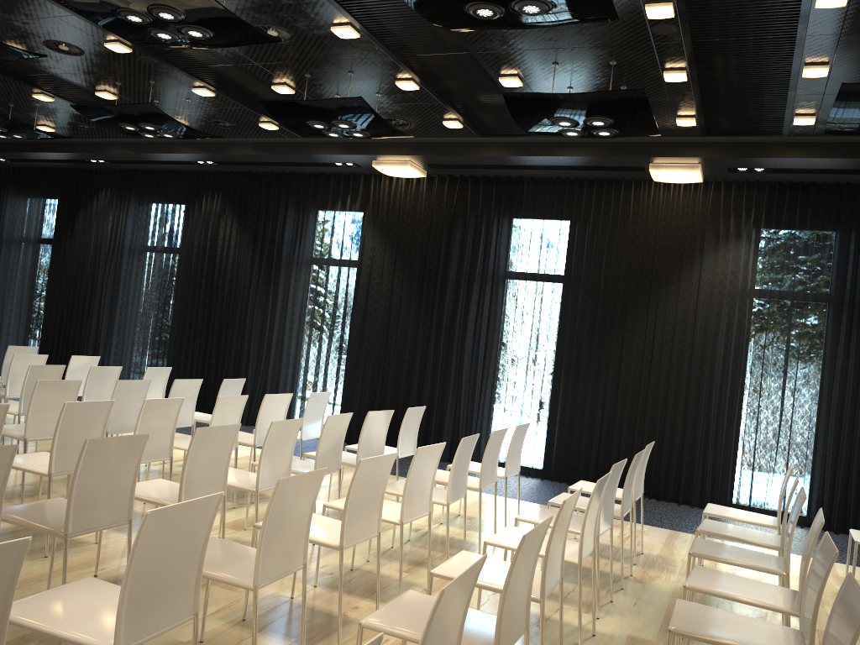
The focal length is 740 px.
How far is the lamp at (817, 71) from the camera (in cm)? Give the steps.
Edges: (802, 71), (829, 70)
Actual span ~ 18.5 cm
Apparent span = sqrt((829 - 802)**2 + (71 - 70)**2) = 27 px
Depth = focal length * actual span / apparent span = 740 * 18.5 / 27 = 507.0 cm
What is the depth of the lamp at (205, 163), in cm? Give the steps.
Edges: (194, 162), (217, 162)
Actual span ~ 31.0 cm
Apparent span = 217 - 194 = 23 px
Depth = focal length * actual span / apparent span = 740 * 31.0 / 23 = 997.4 cm
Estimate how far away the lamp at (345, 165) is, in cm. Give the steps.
Edges: (333, 164), (359, 165)
Actual span ~ 33.2 cm
Apparent span = sqrt((359 - 333)**2 + (165 - 164)**2) = 26 px
Depth = focal length * actual span / apparent span = 740 * 33.2 / 26 = 944.9 cm
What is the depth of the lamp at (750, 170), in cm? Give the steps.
Edges: (727, 170), (772, 170)
Actual span ~ 45.6 cm
Apparent span = 772 - 727 = 45 px
Depth = focal length * actual span / apparent span = 740 * 45.6 / 45 = 749.9 cm
